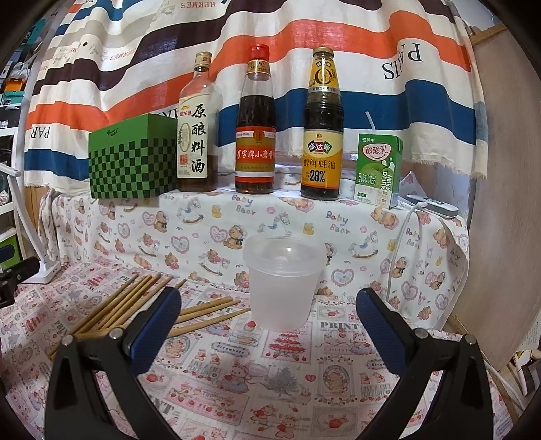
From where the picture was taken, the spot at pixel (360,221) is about 26.3 cm away.
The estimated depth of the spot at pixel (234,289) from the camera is 31.5 cm.
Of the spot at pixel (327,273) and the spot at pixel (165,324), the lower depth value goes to the spot at pixel (165,324).
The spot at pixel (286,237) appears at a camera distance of 28.5 cm.
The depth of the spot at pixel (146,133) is 24.0 cm.
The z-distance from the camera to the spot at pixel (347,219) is 26.4 cm.
